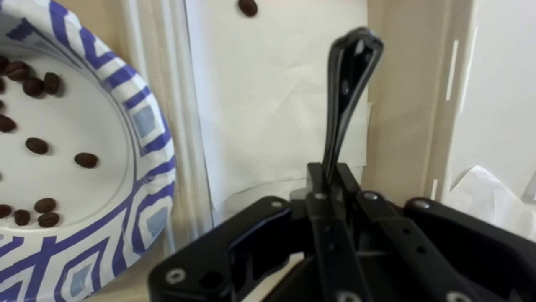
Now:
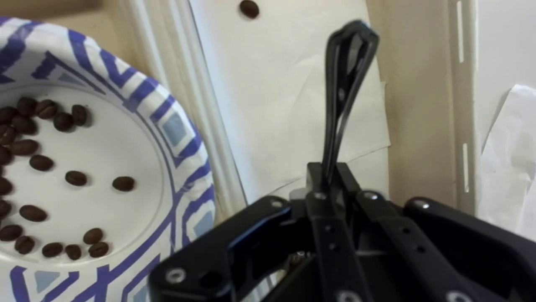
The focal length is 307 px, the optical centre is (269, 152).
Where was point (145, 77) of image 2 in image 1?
[123, 64]
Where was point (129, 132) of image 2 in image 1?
[101, 110]
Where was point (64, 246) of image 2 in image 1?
[14, 209]
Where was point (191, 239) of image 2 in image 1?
[142, 230]
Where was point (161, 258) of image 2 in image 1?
[109, 242]
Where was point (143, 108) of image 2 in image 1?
[116, 94]
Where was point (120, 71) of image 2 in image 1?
[98, 54]
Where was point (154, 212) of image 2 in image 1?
[113, 193]
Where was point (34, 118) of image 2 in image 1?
[3, 77]
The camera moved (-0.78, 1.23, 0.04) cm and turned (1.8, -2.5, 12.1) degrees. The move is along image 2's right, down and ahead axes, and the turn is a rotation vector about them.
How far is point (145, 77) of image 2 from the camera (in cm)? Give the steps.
In image 1: (123, 64)
Lens distortion: small
With the camera's turn undone = (123, 64) rotated by (-1.8, 2.5, -12.1) degrees = (126, 106)
Parallax in y = 106 − 77 = 29 px
Pixels from centre = 106 − 152 = -46 px
Depth = (focal length × move down − pixels from centre × move ahead) ÷ parallax = (307 × 1.23 − (-46) × 0.04) ÷ 29 = (377.61 − (-1.84)) ÷ 29 = 379.45 ÷ 29 = 13.1 cm
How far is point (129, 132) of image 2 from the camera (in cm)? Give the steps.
In image 1: (101, 110)
Lens distortion: small
With the camera's turn undone = (101, 110) rotated by (-1.8, 2.5, -12.1) degrees = (114, 154)
Parallax in y = 154 − 132 = 22 px
Pixels from centre = 154 − 152 = 2 px
Depth = (focal length × move down − pixels from centre × move ahead) ÷ parallax = (307 × 1.23 − 2 × 0.04) ÷ 22 = (377.61 − 0.08) ÷ 22 = 377.53 ÷ 22 = 17.2 cm
